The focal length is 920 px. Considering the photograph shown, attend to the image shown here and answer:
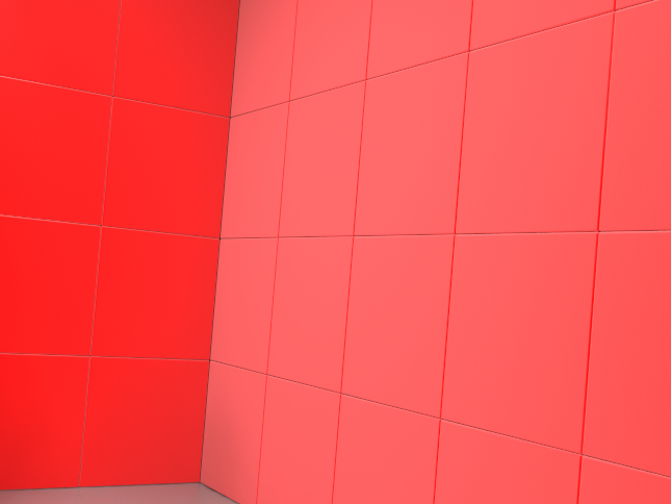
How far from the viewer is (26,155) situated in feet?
11.0

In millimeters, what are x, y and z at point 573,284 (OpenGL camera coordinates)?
(547, -76, -2133)

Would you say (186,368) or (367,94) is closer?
(367,94)

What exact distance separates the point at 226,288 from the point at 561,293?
1.80 meters

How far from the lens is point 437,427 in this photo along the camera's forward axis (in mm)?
2495

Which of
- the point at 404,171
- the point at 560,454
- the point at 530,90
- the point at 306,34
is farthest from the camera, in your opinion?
the point at 306,34

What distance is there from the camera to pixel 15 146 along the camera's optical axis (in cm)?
334

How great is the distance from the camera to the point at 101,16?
11.5 ft

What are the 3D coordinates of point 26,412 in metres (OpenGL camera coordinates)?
(-1.14, -0.59, -3.36)

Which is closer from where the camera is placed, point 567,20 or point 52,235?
point 567,20

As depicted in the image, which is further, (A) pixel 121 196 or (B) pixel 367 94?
(A) pixel 121 196

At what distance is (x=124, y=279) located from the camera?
356cm

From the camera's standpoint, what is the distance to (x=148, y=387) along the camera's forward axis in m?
3.62

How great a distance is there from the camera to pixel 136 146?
3.59 metres

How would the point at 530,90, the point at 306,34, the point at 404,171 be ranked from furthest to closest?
the point at 306,34 → the point at 404,171 → the point at 530,90

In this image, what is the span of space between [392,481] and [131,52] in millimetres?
1958

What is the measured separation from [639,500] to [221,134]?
238 cm

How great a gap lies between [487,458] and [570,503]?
29cm

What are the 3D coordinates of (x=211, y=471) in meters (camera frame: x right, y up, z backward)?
(-0.49, -0.87, -3.65)

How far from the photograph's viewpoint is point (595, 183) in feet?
6.91

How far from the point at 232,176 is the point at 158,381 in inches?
34.4

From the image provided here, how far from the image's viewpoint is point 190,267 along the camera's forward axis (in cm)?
371

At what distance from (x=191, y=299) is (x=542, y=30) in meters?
1.93
